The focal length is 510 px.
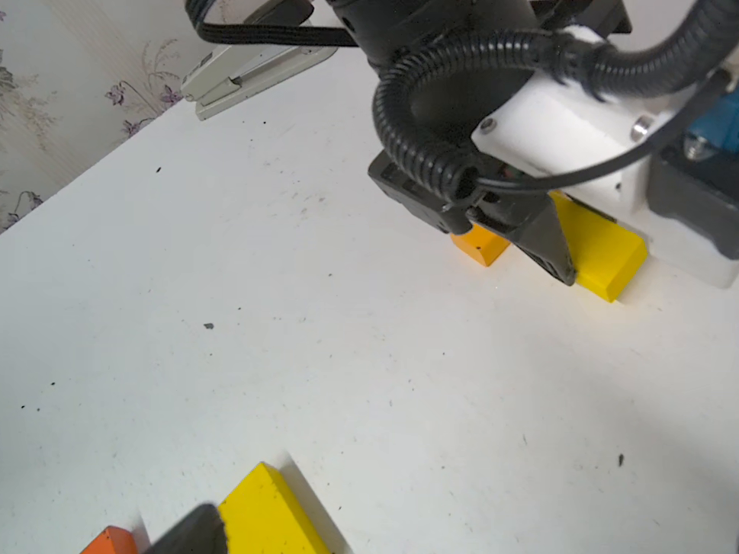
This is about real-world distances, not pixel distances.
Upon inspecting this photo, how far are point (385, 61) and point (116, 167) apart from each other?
17.84 inches

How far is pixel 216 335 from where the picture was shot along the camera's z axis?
0.352 m

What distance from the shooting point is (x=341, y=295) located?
0.323 meters

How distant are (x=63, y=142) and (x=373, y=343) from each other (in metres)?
0.491

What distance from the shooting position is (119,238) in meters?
0.470

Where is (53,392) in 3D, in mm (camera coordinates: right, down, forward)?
(-201, 68, 392)

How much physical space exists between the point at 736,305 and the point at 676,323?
0.090 ft

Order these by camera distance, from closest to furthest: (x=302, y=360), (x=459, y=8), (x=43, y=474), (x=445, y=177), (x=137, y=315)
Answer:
(x=445, y=177) → (x=459, y=8) → (x=302, y=360) → (x=43, y=474) → (x=137, y=315)

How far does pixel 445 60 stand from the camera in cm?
14.3

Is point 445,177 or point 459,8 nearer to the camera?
point 445,177

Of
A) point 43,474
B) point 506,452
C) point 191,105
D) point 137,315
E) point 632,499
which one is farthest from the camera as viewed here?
point 191,105

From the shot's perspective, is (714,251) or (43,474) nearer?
(714,251)

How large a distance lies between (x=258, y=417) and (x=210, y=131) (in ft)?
1.007

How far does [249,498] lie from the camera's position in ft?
0.845

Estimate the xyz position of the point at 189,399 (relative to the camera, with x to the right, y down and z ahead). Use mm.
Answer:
(-100, 65, 331)

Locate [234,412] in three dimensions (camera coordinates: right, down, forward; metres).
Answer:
(-0.070, 0.069, 0.310)

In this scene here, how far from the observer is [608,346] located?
0.744 feet

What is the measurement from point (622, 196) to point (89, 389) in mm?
356

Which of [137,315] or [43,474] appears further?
[137,315]

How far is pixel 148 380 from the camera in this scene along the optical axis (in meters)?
0.357

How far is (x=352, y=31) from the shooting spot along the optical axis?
0.173 metres

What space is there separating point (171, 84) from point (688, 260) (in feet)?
2.081

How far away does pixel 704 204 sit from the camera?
11.7 cm
